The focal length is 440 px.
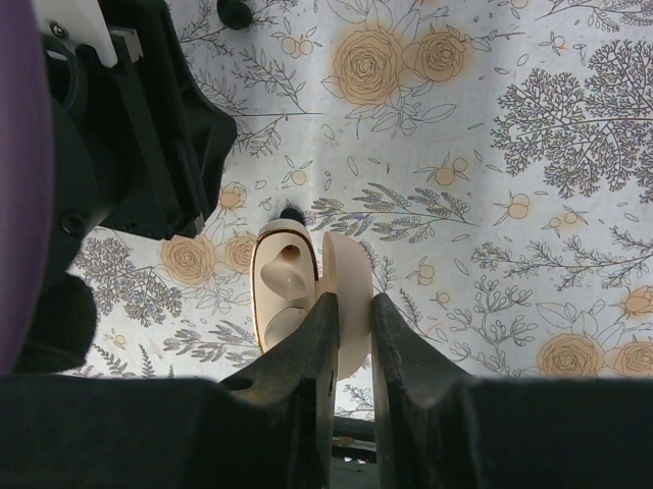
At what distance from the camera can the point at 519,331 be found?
0.888ft

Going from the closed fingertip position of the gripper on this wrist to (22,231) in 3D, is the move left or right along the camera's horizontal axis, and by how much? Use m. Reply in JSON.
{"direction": "left", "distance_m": 0.059}

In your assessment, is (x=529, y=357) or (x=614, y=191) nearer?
(x=614, y=191)

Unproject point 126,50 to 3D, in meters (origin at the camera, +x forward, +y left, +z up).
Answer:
(0.149, 0.066, 0.064)

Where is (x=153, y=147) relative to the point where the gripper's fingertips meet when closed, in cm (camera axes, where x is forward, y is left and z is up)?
(2.3, 7.5, 5.7)

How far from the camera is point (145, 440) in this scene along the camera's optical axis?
0.032 meters

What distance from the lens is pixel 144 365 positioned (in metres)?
0.341

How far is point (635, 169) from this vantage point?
0.768 feet

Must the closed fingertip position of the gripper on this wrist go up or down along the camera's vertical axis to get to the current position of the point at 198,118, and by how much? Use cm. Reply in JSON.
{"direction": "up", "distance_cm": 8.2}

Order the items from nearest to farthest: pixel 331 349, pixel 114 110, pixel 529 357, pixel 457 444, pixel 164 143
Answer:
pixel 457 444
pixel 331 349
pixel 114 110
pixel 164 143
pixel 529 357

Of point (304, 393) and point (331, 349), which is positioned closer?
point (304, 393)

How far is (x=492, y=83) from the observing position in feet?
0.789

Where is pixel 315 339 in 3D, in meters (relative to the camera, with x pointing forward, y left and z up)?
(0.100, 0.002, -0.022)

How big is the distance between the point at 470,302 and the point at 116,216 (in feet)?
0.667

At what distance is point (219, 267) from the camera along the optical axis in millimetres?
306

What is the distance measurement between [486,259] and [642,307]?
0.097m

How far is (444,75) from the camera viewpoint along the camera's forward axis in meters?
0.246

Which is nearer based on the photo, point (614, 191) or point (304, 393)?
point (304, 393)

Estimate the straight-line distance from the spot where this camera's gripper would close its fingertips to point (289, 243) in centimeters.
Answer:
3.0

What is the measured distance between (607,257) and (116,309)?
1.093 feet

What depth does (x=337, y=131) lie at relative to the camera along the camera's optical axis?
0.267m

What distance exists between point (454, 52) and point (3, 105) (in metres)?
0.224

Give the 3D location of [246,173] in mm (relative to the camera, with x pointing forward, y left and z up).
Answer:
(286, 50, 45)

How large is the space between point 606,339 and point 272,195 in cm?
22.8

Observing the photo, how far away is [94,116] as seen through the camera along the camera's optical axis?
0.162 metres

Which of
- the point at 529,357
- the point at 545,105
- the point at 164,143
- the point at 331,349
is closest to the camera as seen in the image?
the point at 331,349

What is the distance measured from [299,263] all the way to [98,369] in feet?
0.897
